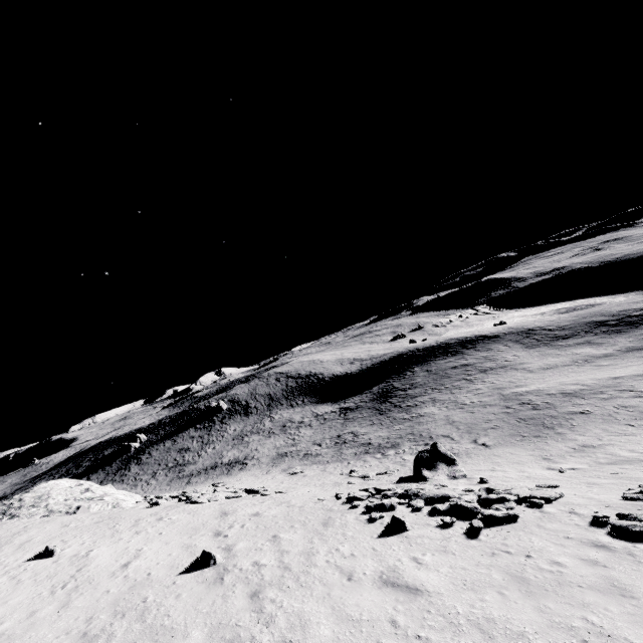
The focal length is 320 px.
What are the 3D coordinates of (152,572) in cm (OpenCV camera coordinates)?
(-571, 845, 1084)

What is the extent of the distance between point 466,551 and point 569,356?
48.8 m

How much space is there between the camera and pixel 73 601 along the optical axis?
377 inches

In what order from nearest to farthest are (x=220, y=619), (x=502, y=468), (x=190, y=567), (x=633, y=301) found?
1. (x=220, y=619)
2. (x=190, y=567)
3. (x=502, y=468)
4. (x=633, y=301)

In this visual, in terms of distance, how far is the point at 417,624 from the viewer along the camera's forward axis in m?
6.89

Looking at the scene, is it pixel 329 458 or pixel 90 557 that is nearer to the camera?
pixel 90 557

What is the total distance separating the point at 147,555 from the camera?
1236 cm

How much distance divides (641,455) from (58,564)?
94.4ft

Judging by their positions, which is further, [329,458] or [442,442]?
[329,458]

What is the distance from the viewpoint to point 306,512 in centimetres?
1546

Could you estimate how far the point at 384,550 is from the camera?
34.0 ft

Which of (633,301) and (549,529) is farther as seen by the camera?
(633,301)

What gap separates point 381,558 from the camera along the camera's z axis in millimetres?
9867

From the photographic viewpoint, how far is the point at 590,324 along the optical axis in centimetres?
5738

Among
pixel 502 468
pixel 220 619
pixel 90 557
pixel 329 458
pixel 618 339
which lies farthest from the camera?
pixel 618 339

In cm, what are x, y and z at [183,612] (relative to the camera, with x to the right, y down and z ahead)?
(-359, 756, 836)

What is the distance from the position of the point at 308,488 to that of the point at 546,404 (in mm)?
23229

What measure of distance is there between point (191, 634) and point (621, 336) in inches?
2467

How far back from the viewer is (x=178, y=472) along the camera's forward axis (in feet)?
202

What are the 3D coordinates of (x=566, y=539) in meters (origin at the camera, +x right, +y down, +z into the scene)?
(7.18, 6.38, 9.43)

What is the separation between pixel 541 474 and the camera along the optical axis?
18.5 metres

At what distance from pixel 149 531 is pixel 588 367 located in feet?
157

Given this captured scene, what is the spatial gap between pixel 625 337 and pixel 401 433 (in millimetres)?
37744
